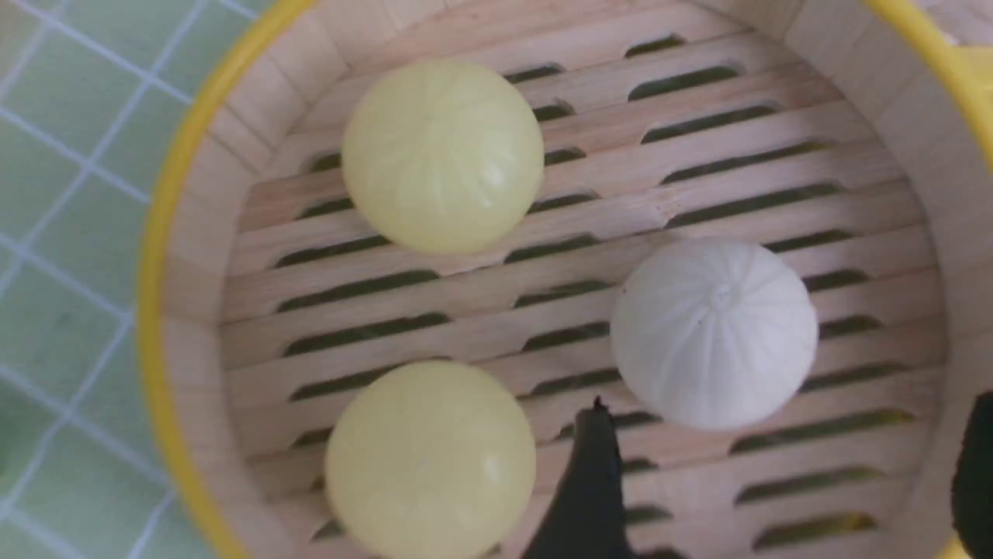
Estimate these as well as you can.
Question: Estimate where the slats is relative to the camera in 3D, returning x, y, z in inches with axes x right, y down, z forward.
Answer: (0.4, -0.3, 8.4)

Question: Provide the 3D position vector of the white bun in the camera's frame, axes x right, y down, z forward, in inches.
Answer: (1.9, 0.4, 6.5)

